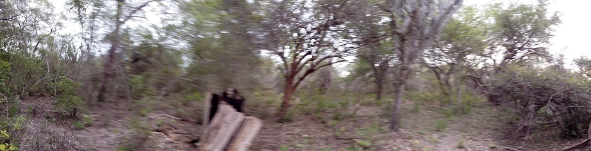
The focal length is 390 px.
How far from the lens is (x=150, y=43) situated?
20.6ft

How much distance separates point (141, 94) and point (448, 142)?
26.6 feet

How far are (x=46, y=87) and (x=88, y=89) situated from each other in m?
4.26

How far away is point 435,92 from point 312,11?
8338 mm

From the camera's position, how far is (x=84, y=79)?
7684mm

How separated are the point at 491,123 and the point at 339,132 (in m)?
5.24

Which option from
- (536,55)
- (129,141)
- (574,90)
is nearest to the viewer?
(129,141)

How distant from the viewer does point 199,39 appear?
243 inches

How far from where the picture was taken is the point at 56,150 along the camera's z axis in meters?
6.36

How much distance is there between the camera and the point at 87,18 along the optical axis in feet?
23.1

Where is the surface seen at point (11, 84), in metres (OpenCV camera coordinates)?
(-7.01, 0.23, 9.71)

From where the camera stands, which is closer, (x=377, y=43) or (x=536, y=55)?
(x=377, y=43)

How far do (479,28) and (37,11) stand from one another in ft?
56.1

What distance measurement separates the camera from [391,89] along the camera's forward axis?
14.5m

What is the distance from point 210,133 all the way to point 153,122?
107 cm

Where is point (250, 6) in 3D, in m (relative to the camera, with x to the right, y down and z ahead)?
(-0.87, -1.33, 7.57)

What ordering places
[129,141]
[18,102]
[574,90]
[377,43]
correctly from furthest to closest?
[377,43]
[574,90]
[18,102]
[129,141]

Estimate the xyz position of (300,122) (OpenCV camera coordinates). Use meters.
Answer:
(0.15, 1.43, 11.95)

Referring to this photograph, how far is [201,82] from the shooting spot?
6559 millimetres

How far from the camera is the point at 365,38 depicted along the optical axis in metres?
11.1

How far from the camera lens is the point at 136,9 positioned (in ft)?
20.8

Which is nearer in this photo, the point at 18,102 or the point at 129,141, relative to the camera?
the point at 129,141
